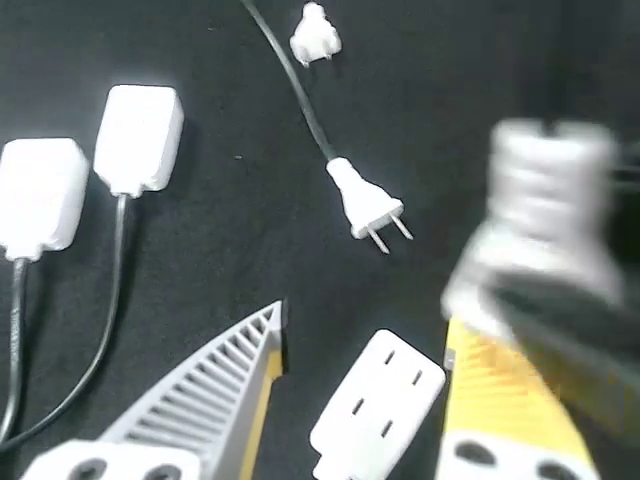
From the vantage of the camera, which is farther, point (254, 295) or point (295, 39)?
point (295, 39)

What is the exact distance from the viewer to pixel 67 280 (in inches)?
7.87

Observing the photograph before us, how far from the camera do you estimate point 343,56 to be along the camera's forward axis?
10.12 inches

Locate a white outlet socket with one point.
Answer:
(380, 405)

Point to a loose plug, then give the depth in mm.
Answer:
(362, 205), 207 mm

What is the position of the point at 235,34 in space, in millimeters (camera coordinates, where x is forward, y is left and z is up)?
(262, 42, 114)

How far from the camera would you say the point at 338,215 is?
216 millimetres

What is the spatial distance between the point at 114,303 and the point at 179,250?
3.5 centimetres

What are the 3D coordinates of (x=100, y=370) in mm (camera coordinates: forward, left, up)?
(185, 84, -55)

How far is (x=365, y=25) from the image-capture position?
0.27 meters

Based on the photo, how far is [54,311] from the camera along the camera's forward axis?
7.65 inches

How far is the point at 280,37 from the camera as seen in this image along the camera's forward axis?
0.26 m

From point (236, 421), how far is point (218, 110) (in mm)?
186

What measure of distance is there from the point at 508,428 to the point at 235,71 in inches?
8.81

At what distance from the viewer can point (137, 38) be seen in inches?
10.18

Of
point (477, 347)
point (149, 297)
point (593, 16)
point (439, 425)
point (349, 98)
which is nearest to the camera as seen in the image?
point (477, 347)

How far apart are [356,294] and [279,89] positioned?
120 mm

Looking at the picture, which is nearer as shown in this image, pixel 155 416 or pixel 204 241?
pixel 155 416

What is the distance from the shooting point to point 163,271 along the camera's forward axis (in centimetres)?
20.3
